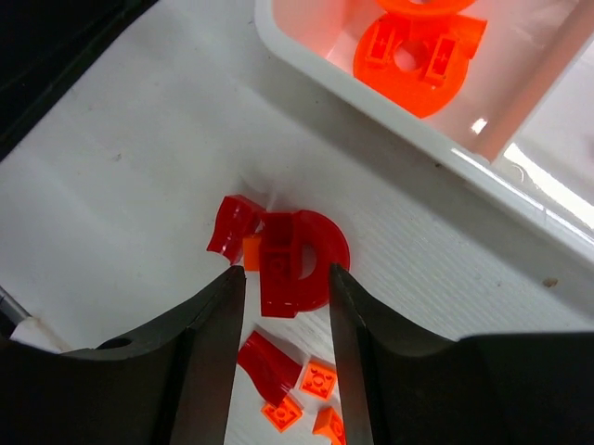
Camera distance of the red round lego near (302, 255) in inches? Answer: 6.8 inches.
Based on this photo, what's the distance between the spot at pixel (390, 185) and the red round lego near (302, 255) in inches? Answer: 2.0 inches.
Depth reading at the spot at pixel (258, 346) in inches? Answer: 7.4 inches.
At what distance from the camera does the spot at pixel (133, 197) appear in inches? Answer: 7.7 inches.
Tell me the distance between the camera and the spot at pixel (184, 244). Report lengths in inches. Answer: 7.6 inches.
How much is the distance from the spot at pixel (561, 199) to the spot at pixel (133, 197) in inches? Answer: 8.0 inches.
